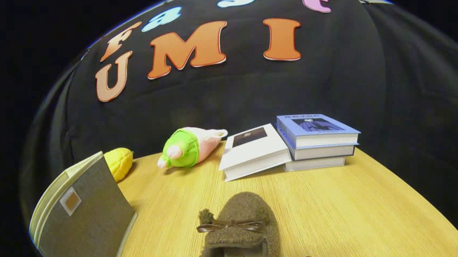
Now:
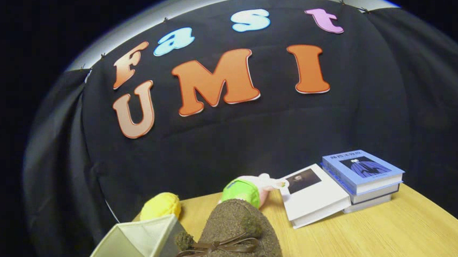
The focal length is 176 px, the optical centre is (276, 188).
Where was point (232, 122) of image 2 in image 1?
[194, 83]
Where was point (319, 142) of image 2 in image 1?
[282, 107]
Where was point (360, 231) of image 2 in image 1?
[296, 190]
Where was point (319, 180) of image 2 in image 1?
[265, 135]
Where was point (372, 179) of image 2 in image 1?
[318, 133]
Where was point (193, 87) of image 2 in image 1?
[165, 54]
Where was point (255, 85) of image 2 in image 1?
[222, 50]
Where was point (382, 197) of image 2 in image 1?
[333, 159]
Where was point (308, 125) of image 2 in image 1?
[271, 89]
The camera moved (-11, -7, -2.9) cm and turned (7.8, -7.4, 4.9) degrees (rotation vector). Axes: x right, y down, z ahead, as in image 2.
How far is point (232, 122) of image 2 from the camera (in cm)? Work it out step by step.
Same point in image 1: (194, 83)
Lens distortion: too large to triangulate
Depth ≈ 66.0 cm
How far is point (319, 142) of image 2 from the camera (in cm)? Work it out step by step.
Same point in image 1: (282, 107)
Lens distortion: too large to triangulate
Depth ≈ 74.4 cm
